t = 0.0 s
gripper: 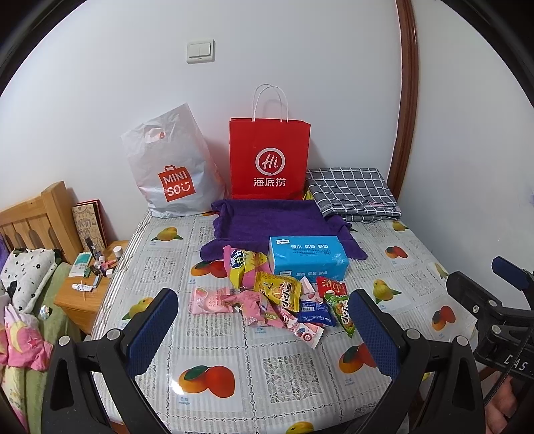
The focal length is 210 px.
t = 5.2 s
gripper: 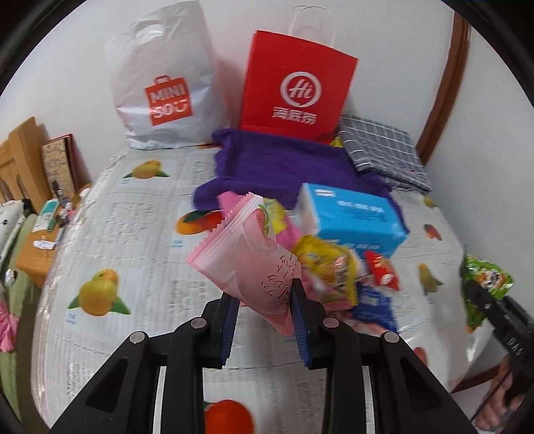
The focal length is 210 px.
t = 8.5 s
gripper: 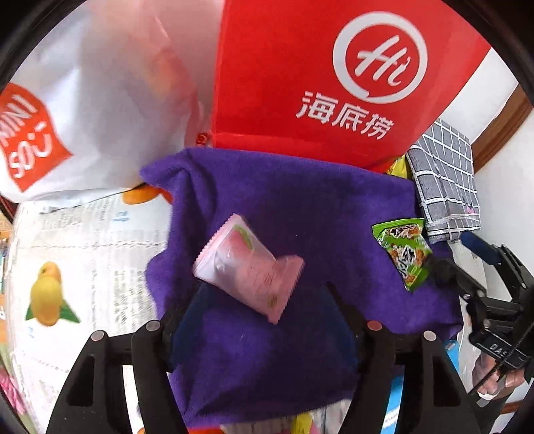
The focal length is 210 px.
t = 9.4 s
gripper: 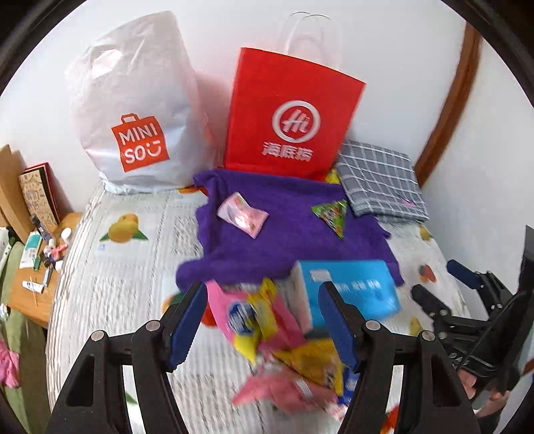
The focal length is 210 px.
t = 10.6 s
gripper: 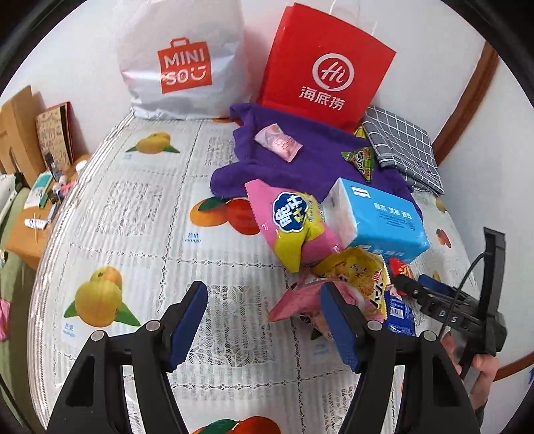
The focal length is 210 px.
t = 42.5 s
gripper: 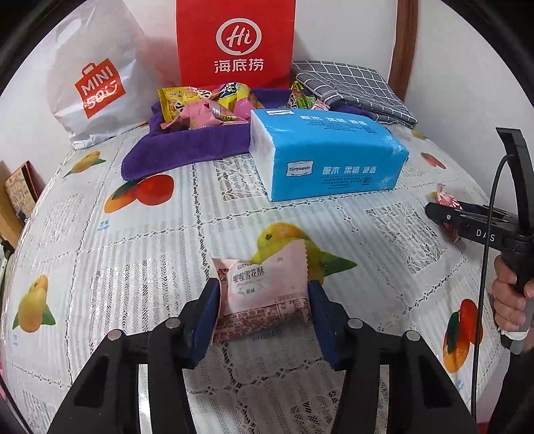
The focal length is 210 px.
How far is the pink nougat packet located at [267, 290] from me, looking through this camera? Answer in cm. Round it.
Approximately 11 centimeters.
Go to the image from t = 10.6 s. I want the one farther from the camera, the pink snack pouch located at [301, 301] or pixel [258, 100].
Pixel [258, 100].
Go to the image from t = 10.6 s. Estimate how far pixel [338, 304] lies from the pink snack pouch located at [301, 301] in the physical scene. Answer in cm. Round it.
Approximately 7 centimeters.
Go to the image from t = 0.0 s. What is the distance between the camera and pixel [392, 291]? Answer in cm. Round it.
Approximately 38 centimeters.
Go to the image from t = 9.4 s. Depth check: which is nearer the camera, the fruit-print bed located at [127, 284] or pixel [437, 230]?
The fruit-print bed located at [127, 284].
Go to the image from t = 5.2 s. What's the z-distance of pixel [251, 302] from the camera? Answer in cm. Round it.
Approximately 10 centimeters.
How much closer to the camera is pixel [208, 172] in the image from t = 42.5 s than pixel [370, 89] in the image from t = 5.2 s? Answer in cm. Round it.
25 centimeters.
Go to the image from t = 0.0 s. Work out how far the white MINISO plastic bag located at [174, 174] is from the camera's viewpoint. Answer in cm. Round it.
Approximately 51 centimeters.
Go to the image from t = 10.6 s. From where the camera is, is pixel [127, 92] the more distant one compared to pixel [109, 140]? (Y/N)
Y.
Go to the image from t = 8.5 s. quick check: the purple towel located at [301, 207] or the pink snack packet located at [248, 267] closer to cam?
The pink snack packet.
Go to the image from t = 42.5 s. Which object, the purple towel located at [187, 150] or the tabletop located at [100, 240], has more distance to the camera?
The purple towel.
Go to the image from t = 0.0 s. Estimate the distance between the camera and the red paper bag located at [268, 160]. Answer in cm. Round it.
Approximately 56 centimeters.
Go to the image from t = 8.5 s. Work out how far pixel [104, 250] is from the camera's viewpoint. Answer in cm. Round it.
Approximately 14 centimeters.
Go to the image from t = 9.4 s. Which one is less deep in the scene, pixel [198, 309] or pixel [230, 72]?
Pixel [198, 309].
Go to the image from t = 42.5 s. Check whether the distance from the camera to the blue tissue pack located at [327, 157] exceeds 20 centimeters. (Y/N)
N.
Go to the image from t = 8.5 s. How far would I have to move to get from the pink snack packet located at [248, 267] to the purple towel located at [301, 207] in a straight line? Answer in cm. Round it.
Approximately 9 centimeters.
